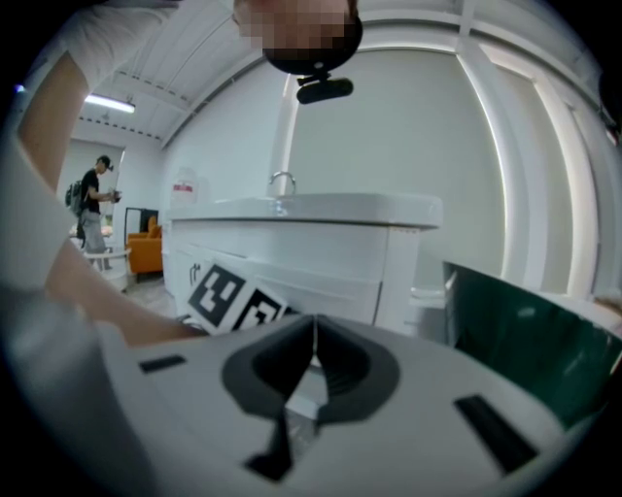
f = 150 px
[request] Straight-line distance, the spot at pixel (318, 182) to the sink at pixel (320, 206)? A rough figure will do.
[reply] Approximately 78 cm
[request] Straight-line distance, the spot at pixel (238, 159) to the spot at pixel (197, 226)? A rough figure will do.
[reply] Approximately 89 cm
[request] Straight-line distance, the spot at pixel (250, 211) to the spot at pixel (258, 248)? A rough figure will do.
[reply] Approximately 9 cm
[request] Straight-line distance, the spot at pixel (354, 186) to the spot at pixel (307, 181)? A rough figure will do.
[reply] Approximately 33 cm
[request] Of the sink at pixel (320, 206) and the spot at pixel (197, 226), which one is farther from the camera?
[reply] The spot at pixel (197, 226)
[request] Seen from the camera, which is farther off, the spot at pixel (238, 159) or the spot at pixel (258, 248)?
[reply] The spot at pixel (238, 159)
